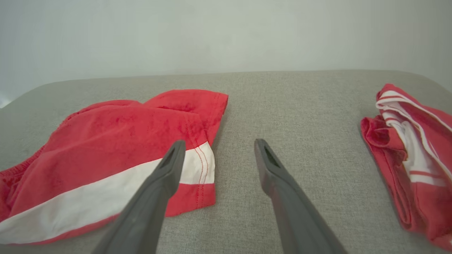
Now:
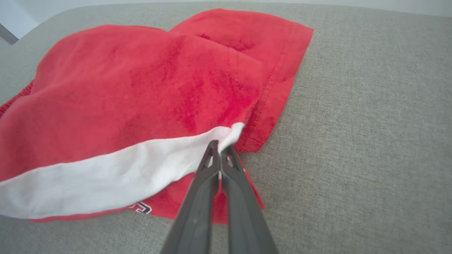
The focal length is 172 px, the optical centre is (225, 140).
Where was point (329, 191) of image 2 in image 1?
[246, 183]
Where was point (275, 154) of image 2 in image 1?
[215, 168]
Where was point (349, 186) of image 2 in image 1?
[257, 178]
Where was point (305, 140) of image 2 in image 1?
[231, 157]
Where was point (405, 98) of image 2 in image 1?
[286, 125]
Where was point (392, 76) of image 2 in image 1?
[280, 113]
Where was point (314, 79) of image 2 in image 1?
[236, 121]
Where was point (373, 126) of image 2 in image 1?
[269, 143]
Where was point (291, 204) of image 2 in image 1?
[225, 196]
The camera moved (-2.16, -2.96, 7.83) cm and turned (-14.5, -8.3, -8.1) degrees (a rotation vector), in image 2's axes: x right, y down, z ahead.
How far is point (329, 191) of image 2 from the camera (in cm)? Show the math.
Same point in image 1: (246, 183)
Lens distortion: small
With the camera's turn undone = (246, 183) rotated by (14.5, 8.3, 8.1) degrees = (268, 143)
Disparity in x = 268 − 329 = -61 px
Pixels from centre = 268 − 225 = 43 px
Depth = (focal length × move right − pixels from centre × move ahead) / disparity = (172 × (-2.16) − 43 × 7.83) / (-61) = (-371.52 − 336.69) / (-61) = -708.21 / (-61) = 11.6 cm
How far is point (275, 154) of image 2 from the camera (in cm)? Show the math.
Same point in image 1: (215, 168)
Lens distortion: small
With the camera's turn undone = (215, 168) rotated by (14.5, 8.3, 8.1) degrees = (239, 124)
Disparity in x = 239 − 275 = -36 px
Pixels from centre = 239 − 225 = 14 px
Depth = (focal length × move right − pixels from centre × move ahead) / disparity = (172 × (-2.16) − 14 × 7.83) / (-36) = (-371.52 − 109.62) / (-36) = -481.14 / (-36) = 13.4 cm
